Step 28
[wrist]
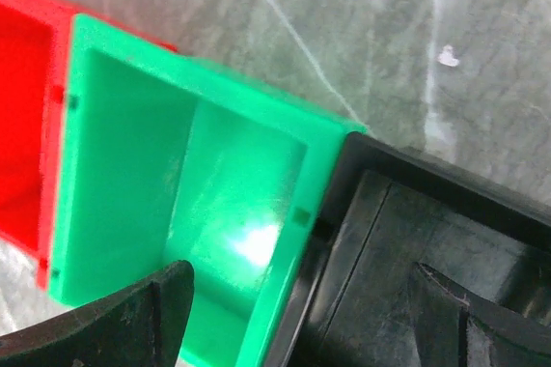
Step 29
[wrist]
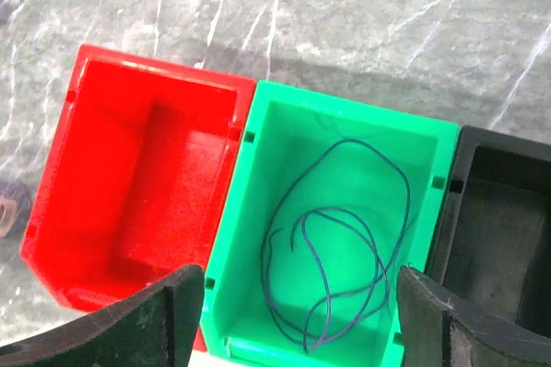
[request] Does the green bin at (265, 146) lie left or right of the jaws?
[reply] left
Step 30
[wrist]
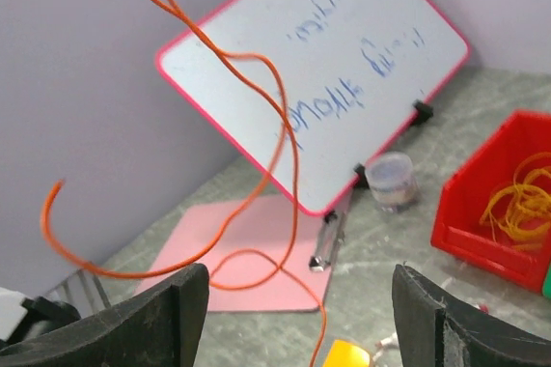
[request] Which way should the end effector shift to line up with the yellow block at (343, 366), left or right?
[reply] right
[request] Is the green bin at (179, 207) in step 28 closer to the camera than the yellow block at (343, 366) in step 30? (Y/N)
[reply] Y
